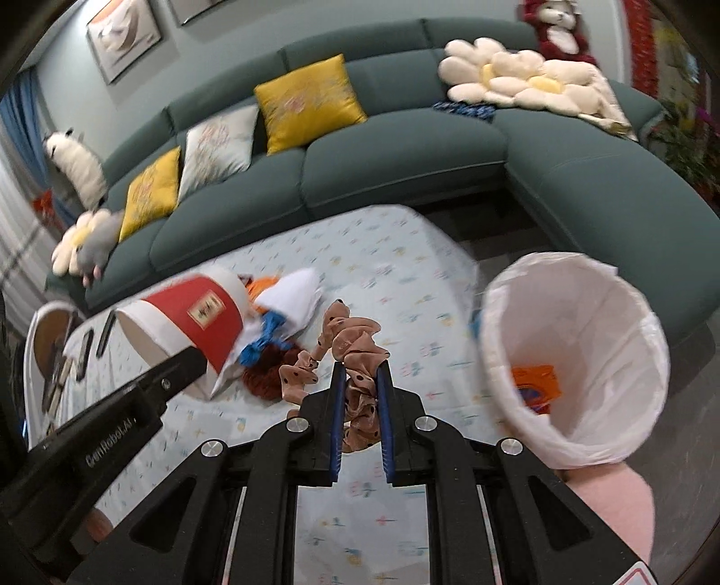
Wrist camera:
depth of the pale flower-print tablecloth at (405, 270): 374mm.
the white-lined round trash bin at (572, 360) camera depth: 359mm.
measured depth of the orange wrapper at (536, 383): 383mm.
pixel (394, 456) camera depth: 71mm.
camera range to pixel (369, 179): 794mm.
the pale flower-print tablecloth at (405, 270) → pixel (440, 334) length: 111mm.
